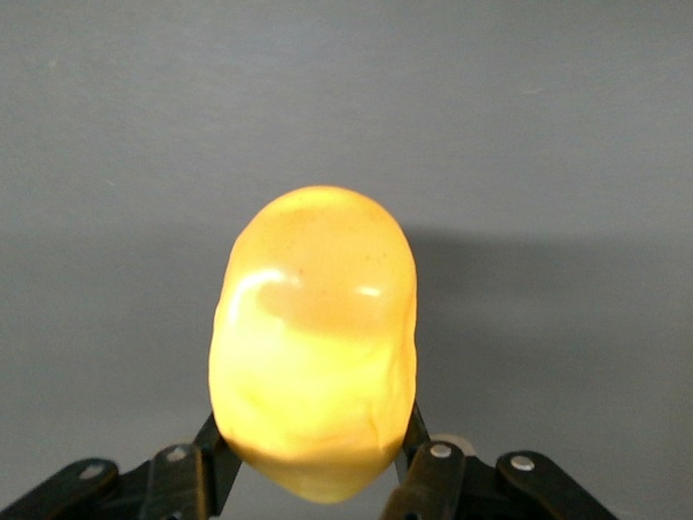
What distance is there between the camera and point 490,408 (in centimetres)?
25.5

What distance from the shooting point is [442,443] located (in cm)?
12.0

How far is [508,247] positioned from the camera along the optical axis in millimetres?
236

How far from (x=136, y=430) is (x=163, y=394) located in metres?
0.029

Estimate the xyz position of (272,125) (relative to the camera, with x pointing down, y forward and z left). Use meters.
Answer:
(-0.068, 0.225, 0.038)

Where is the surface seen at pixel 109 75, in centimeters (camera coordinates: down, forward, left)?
(-9.2, 22.0, 11.8)

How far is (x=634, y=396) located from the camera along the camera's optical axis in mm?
253

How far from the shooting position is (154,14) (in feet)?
0.704

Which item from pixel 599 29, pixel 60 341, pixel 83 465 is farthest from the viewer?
pixel 60 341

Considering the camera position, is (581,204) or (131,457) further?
(131,457)

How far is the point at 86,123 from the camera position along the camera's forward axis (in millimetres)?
225

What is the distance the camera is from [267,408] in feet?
0.377

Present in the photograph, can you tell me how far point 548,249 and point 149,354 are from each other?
0.227 meters

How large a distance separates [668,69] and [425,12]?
0.123 m

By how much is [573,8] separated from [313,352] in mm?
211

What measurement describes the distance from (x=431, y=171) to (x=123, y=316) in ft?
0.608

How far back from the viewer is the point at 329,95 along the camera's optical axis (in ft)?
0.727

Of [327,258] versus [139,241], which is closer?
[327,258]

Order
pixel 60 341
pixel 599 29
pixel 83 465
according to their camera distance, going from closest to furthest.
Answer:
1. pixel 83 465
2. pixel 599 29
3. pixel 60 341

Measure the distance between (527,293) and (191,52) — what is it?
0.213m

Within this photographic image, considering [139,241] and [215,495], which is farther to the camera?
[139,241]

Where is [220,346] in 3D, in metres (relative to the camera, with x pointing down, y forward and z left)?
(0.024, 0.120, 0.034)

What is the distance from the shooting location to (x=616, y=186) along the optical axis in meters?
0.229
